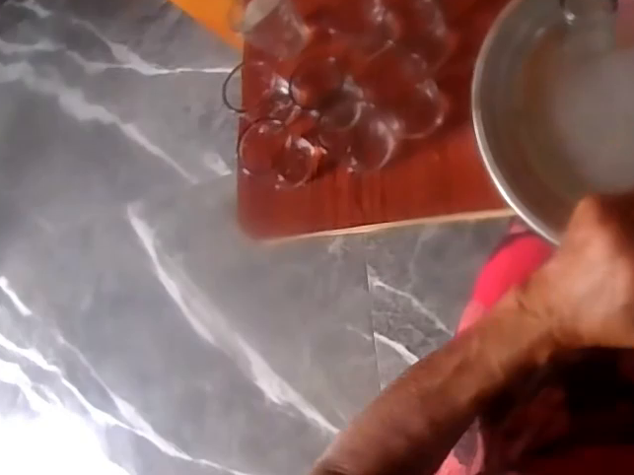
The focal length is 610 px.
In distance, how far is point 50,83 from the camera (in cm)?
158.5

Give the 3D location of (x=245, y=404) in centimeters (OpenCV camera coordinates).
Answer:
(-14.3, 29.9, 110.9)

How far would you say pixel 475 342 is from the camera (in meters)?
0.345

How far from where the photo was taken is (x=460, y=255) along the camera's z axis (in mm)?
1023

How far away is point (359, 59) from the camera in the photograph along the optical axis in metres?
0.591

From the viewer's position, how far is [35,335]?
4.769ft

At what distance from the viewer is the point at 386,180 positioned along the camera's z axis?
1.847 ft

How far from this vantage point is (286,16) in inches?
23.57

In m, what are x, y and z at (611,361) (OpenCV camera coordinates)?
(0.216, 0.090, 0.403)

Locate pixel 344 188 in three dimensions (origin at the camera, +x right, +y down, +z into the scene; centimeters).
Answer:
(2.5, -4.6, 58.0)

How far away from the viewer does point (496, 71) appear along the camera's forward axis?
1.731 feet

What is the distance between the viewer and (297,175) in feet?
1.956
